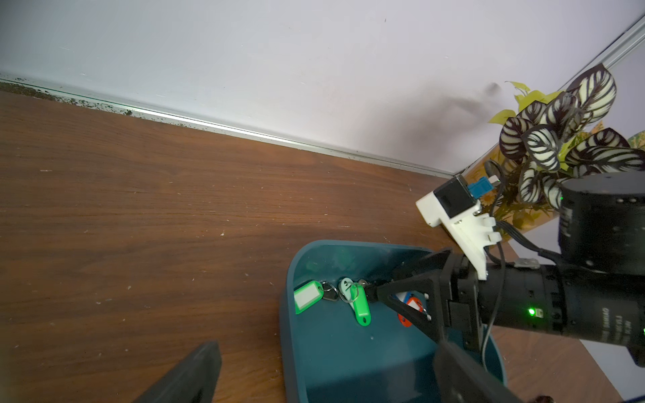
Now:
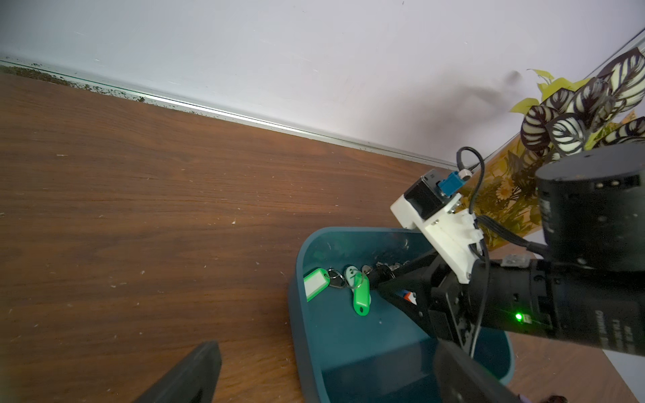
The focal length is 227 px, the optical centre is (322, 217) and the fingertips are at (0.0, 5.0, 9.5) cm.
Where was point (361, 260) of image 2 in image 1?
[356, 273]
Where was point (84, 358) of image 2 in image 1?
[67, 378]
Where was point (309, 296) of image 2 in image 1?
[300, 308]
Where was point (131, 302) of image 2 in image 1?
[117, 319]
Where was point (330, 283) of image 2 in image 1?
[323, 296]
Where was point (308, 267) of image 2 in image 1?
[301, 279]
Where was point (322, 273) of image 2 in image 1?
[316, 285]
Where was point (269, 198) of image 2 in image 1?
[258, 209]
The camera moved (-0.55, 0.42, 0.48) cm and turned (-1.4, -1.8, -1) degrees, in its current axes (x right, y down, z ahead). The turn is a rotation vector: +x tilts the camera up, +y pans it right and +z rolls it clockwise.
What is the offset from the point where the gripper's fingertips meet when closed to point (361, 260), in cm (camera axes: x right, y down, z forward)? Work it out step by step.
Same point in image 1: (356, 273)
Lens distortion: small
Without the rotation = (356, 273) rotated by (1.4, 1.8, 1) degrees = (362, 268)
Disparity in y = 268 - 260 = 8 px, too small to triangulate
Depth by eye ≈ 29.4 cm
Right of the camera ≈ 5.1 cm
Down from the camera ≈ 5.2 cm
From the fingertips = (right, down, depth) - fingertips = (5.1, 5.2, 29.4) - (0.0, 5.0, 9.5) = (5.1, 0.2, 19.9) cm
Between the fingers? no
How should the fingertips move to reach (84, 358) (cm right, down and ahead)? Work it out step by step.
Same point in image 1: (67, 378)
Lens distortion: small
Without the rotation = (67, 378) rotated by (1.4, 1.8, 1) degrees = (84, 360)
Disparity in y = 360 - 358 = 2 px, too small to triangulate
Depth by eye ≈ 15.8 cm
Right of the camera ≈ -16.8 cm
Down from the camera ≈ 9.2 cm
From the fingertips = (right, down, depth) - fingertips = (-16.8, 9.2, 15.8) - (0.0, 5.0, 9.5) = (-16.8, 4.2, 6.3) cm
Between the fingers? no
